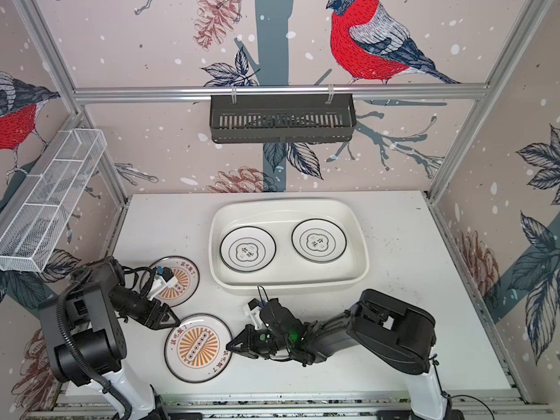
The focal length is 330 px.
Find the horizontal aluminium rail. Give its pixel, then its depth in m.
(16, 90), 0.770 m
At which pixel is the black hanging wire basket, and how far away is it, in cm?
(261, 118), 108.0 cm
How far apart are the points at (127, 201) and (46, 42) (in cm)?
57.2
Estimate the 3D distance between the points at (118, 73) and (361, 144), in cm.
78.7
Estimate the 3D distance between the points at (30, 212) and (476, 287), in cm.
126.0
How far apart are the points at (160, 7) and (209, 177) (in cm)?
55.1
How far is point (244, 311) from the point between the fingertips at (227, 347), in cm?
10.5
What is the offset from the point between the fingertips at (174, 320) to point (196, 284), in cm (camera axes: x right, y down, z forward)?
3.9, -7.7, 11.3
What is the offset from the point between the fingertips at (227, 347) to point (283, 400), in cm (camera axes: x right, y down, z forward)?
14.4, 11.1, -5.3
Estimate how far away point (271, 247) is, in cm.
105.4
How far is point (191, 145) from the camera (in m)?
1.122
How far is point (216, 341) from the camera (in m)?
0.883
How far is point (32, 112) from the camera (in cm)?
82.0
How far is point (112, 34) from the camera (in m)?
0.858
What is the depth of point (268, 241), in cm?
107.2
